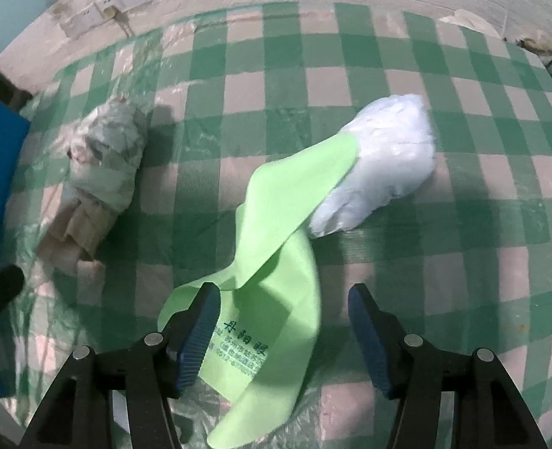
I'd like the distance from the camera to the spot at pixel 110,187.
12.6 cm
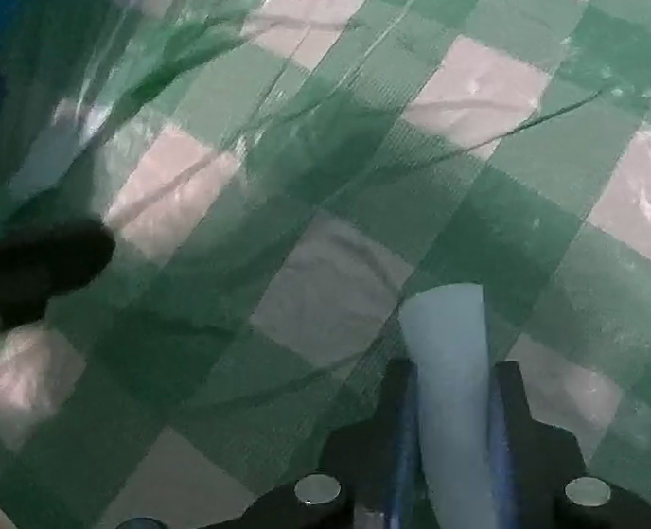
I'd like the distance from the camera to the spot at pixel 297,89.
15.8 cm
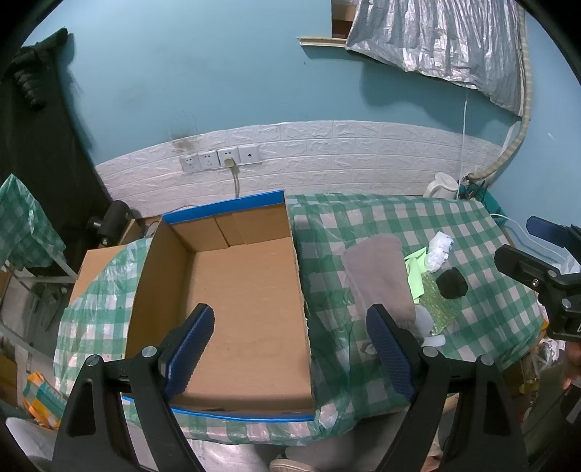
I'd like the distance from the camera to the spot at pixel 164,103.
59.7 cm
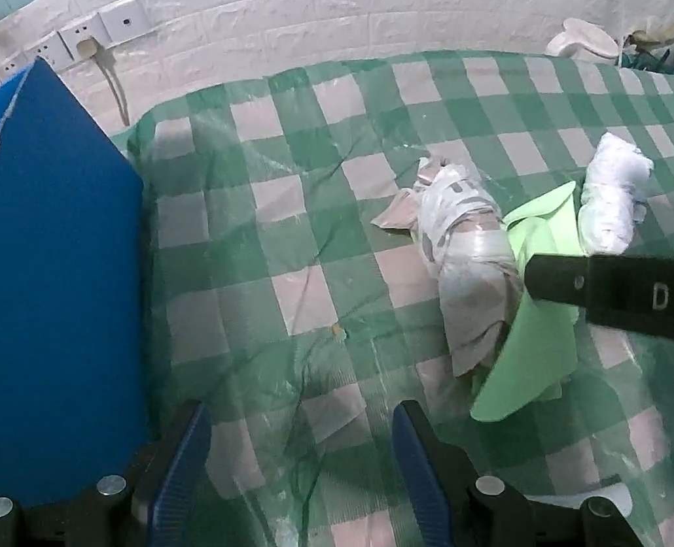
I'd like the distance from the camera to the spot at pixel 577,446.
17.2 cm
